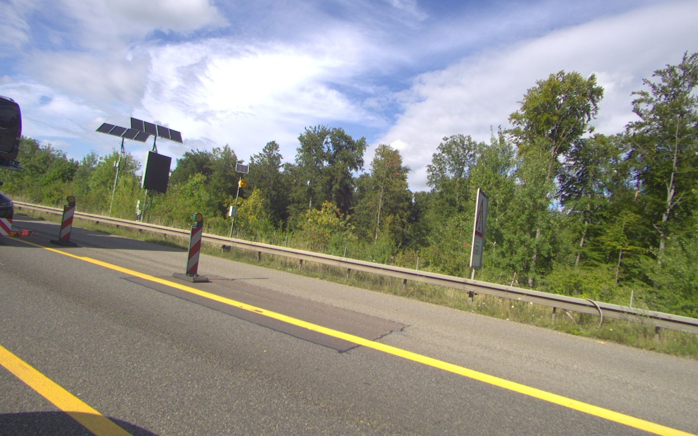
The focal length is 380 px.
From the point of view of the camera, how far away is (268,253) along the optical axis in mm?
13934

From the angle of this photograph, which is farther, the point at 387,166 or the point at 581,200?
the point at 387,166

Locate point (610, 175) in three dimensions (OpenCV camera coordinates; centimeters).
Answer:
(3138, -489, 4632)

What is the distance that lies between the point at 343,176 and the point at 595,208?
1604 inches

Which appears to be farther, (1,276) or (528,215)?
(528,215)

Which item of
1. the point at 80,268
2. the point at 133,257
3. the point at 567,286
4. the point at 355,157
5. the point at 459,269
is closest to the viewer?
the point at 80,268

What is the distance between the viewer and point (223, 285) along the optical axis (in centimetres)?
867

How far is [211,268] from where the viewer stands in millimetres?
11105

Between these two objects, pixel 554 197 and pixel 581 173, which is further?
pixel 581 173

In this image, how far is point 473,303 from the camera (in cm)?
1013

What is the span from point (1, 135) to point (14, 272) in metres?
5.42

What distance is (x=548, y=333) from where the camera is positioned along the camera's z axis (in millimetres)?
7970

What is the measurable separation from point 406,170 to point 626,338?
227 feet

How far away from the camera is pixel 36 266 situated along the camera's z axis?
7.84m

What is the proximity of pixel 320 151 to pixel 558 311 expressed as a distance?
214 feet

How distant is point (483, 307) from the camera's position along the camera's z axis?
32.1ft

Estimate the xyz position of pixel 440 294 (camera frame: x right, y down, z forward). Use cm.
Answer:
(267, 214, 1108)

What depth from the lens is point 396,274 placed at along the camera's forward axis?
11.2 metres

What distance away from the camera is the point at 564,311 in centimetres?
968

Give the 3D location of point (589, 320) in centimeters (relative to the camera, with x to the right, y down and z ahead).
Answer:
(575, 236, 905)

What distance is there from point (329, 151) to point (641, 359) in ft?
231

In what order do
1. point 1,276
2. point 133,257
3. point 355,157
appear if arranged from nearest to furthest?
point 1,276
point 133,257
point 355,157

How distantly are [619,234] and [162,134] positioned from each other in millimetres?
50175
